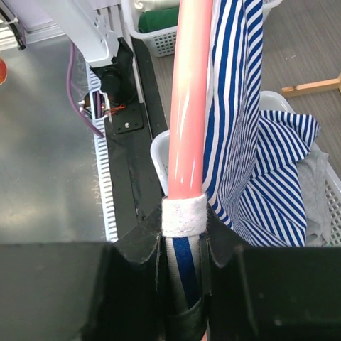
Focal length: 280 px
**Question:** Find the distance between pixel column 113, row 48 and pixel column 210, row 253.
Options: 0.530 m | 0.816 m | 1.254 m | 0.345 m
**Answer:** 0.530 m

**Question:** Find the distance between pixel column 63, row 109 and pixel column 90, row 160.
Options: 0.698 m | 0.429 m | 0.263 m | 0.162 m
**Answer:** 0.162 m

**Question:** Find the distance between pixel column 160, row 301 and pixel column 265, row 176.
Options: 0.358 m | 0.679 m | 0.189 m | 0.100 m
**Answer:** 0.358 m

**Question:** What's the camera depth reading for pixel column 113, row 48?
Options: 1.039 m | 2.045 m | 0.268 m | 0.527 m
**Answer:** 0.527 m

**Question:** How far away from the viewer does pixel column 90, row 160 sit?
Options: 0.636 m | 1.258 m
**Answer:** 0.636 m

**Question:** Which would the camera see as farther away: pixel column 265, row 176 or pixel column 210, row 253?
Options: pixel column 265, row 176 | pixel column 210, row 253
**Answer:** pixel column 265, row 176

**Question:** depth check: pixel column 63, row 109 vs pixel column 160, row 301, which is farther
Options: pixel column 63, row 109 | pixel column 160, row 301
**Answer:** pixel column 63, row 109

